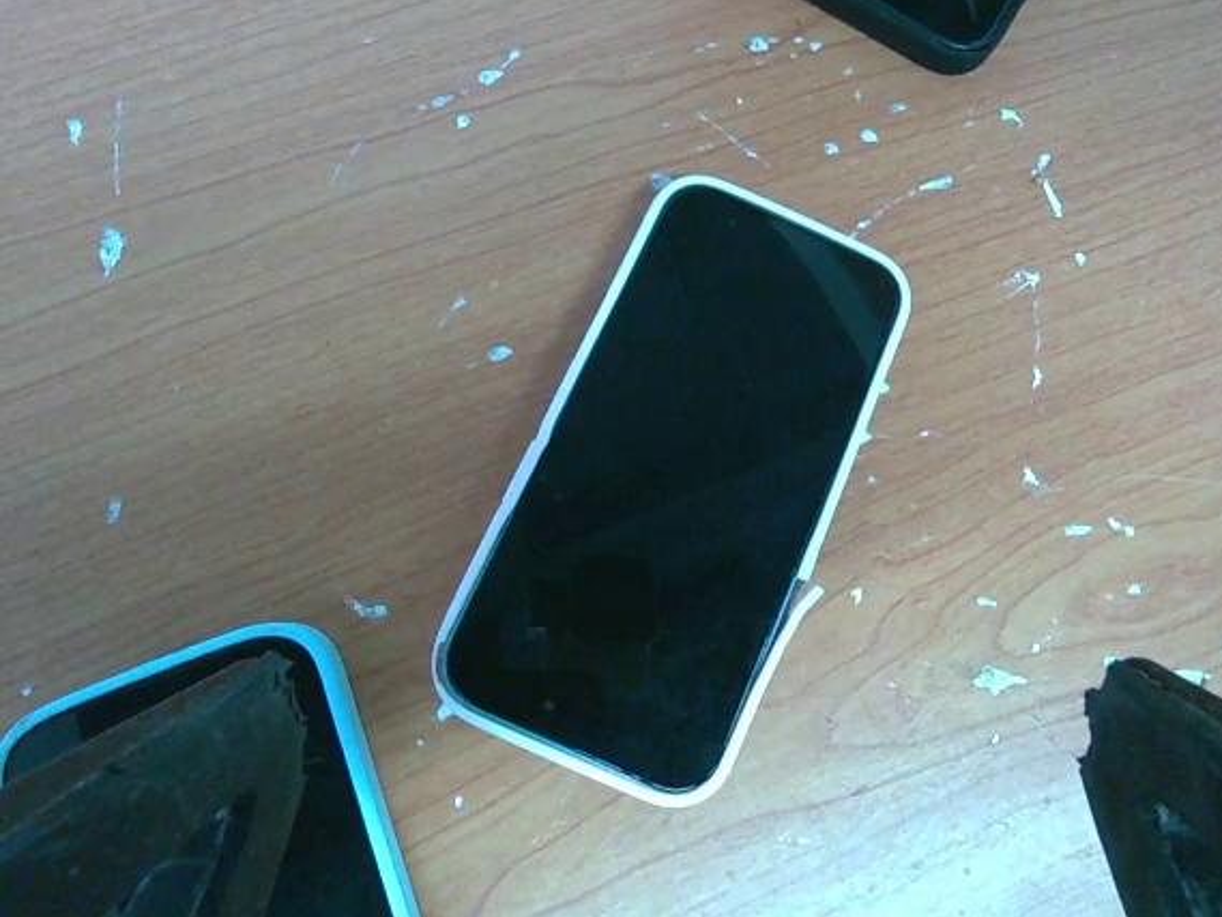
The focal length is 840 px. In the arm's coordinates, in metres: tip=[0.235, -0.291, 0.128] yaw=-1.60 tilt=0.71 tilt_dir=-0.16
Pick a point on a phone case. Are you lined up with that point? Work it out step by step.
Phone case: pixel (804, 598)
Spot straight below the gripper: (643, 676)
Offset right in the picture ≈ 0.038 m
Offset up in the picture ≈ 0.018 m
Picture right, in the arm's axes = (cos(yaw), sin(yaw)) = (cos(-1.60), sin(-1.60)) = (-0.029, -1.000)
Picture up, in the arm's axes = (-sin(yaw), cos(yaw)) = (1.000, -0.029)
Move = offset right × picture right + offset up × picture up = 0.038 × (-0.029, -1.000) + 0.018 × (1.000, -0.029) = (0.017, -0.039) m
Goal = tip + move = (0.235, -0.291) + (0.017, -0.039) = (0.252, -0.330) m
Length of the move = √(0.017² + (-0.039)²) = 0.043 m
Lined up (within 0.02 m)? 0.043 ≥ 0.02, so no
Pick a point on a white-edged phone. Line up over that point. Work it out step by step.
White-edged phone: pixel (340, 870)
Spot straight below the gripper: (643, 676)
Offset right in the picture ≈ -0.068 m
Offset up in the picture ≈ -0.043 m
Picture right, in the arm's axes = (cos(yaw), sin(yaw)) = (cos(-1.60), sin(-1.60)) = (-0.029, -1.000)
Picture up, in the arm's axes = (-sin(yaw), cos(yaw)) = (1.000, -0.029)
Move = offset right × picture right + offset up × picture up = -0.068 × (-0.029, -1.000) + (-0.043) × (1.000, -0.029) = (-0.041, 0.069) m
Goal = tip + move = (0.235, -0.291) + (-0.041, 0.069) = (0.194, -0.222) m
Length of the move = √((-0.041)² + 0.069²) = 0.080 m
Lined up before moving (within 0.02 m)? 0.080 ≥ 0.02, so no
